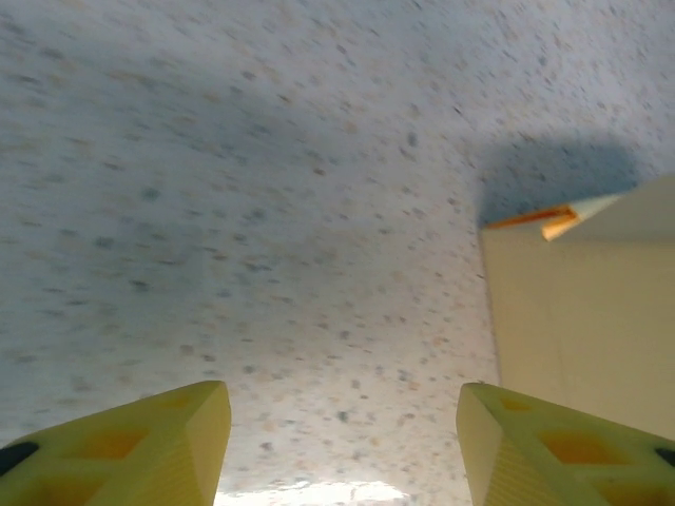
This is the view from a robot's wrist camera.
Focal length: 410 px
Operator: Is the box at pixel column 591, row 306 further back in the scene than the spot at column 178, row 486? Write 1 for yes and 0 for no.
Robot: 1
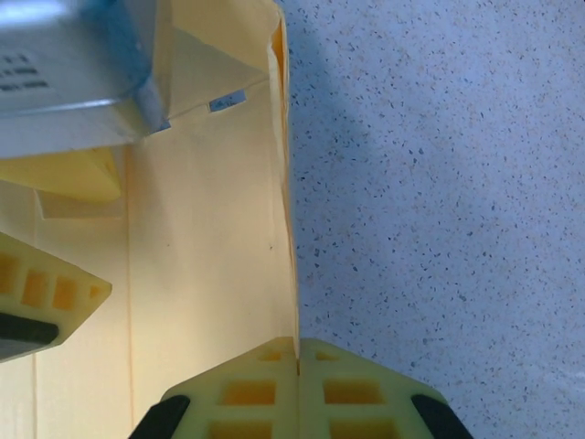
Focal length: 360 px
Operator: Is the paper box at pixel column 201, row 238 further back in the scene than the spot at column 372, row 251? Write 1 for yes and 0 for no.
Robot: 0
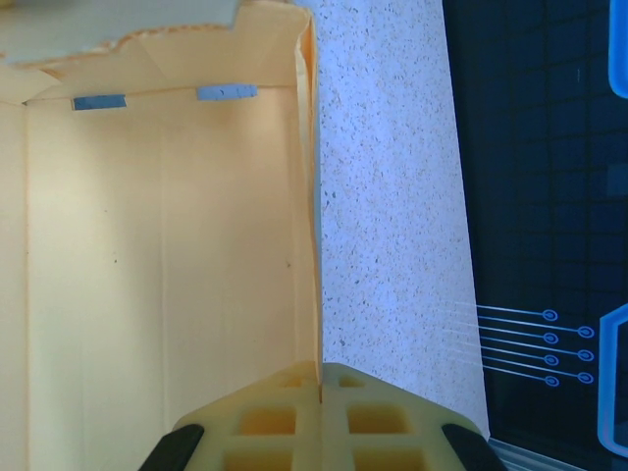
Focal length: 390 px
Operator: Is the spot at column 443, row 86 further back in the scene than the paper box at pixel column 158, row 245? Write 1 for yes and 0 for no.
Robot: 1
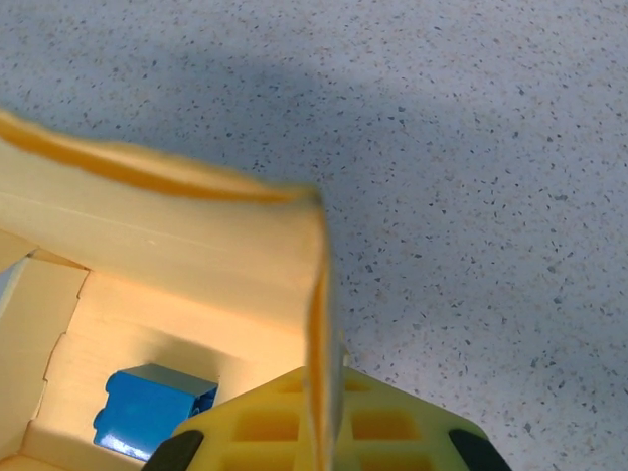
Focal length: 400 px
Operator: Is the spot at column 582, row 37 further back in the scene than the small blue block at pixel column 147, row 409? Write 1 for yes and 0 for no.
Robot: 1
